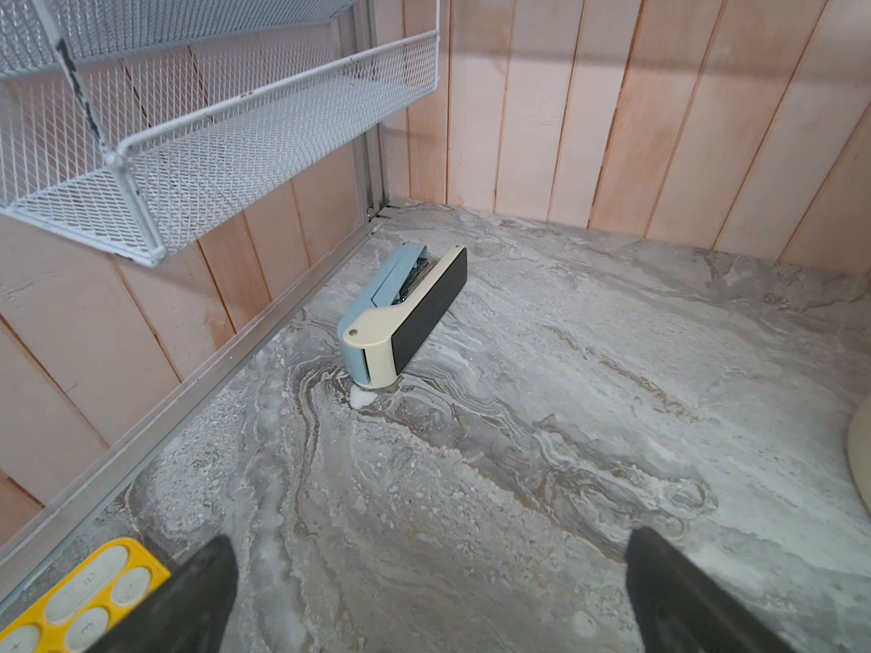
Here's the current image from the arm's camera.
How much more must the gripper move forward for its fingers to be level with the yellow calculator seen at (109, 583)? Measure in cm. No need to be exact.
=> 6 centimetres
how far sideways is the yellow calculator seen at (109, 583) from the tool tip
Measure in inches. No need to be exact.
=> left by 6 inches
